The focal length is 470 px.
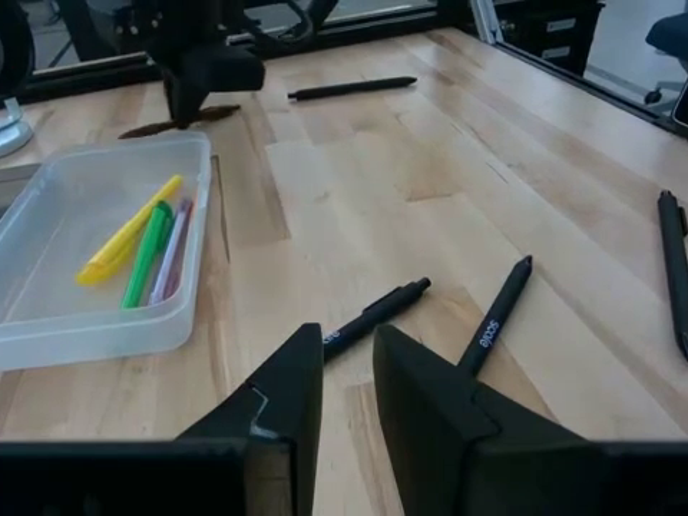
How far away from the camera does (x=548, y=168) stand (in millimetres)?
380

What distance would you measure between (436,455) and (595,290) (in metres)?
0.239

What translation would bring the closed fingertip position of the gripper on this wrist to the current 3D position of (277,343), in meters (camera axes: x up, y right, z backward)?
(-0.027, -0.038, -0.145)

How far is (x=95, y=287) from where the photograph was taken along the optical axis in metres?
0.300

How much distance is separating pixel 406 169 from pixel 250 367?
0.736ft

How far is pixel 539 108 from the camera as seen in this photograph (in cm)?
47.3

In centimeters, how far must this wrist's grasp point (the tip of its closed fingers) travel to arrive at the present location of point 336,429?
12.0

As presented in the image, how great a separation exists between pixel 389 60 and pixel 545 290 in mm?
441

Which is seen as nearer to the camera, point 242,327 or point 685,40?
point 242,327

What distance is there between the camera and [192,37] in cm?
36.8

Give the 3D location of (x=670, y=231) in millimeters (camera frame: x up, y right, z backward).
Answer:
(16, 199, -300)

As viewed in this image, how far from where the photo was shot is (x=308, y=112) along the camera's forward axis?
50.1 centimetres

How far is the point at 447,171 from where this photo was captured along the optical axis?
1.257 ft

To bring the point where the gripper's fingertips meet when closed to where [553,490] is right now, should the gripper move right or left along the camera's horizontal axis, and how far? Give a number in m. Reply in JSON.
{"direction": "right", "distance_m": 0.018}

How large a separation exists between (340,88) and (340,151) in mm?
147

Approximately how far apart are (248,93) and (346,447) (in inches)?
18.25

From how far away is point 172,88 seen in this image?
0.396 metres

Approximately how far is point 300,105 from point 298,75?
99mm

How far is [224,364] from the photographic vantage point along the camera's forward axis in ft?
0.808

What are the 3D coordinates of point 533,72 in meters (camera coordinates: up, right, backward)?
(0.208, 0.211, -0.539)

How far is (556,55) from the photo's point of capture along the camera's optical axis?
849 mm

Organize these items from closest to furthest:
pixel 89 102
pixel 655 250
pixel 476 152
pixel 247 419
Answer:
pixel 247 419 → pixel 655 250 → pixel 476 152 → pixel 89 102

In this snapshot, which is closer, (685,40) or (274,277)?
(274,277)

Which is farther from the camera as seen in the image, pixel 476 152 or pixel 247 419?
pixel 476 152

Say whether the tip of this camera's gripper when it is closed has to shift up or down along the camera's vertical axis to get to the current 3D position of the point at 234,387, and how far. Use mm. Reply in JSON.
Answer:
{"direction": "down", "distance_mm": 47}

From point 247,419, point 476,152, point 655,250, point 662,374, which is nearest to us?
point 247,419

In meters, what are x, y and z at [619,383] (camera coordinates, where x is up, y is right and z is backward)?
(-0.059, 0.129, -0.228)
